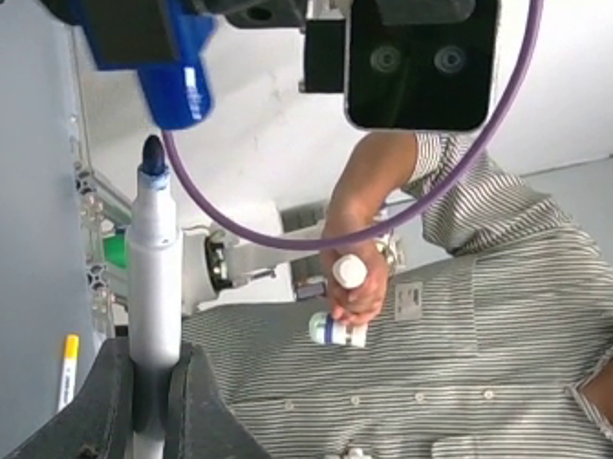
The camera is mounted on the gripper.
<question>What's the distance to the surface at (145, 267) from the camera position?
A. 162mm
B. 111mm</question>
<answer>B</answer>
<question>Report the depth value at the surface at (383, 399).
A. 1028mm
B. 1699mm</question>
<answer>A</answer>
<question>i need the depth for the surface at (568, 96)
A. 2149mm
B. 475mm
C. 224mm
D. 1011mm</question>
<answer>A</answer>
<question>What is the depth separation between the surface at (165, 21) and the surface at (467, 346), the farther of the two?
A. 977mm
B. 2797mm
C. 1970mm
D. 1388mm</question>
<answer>A</answer>
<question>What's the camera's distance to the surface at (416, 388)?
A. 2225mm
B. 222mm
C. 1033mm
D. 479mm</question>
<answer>C</answer>
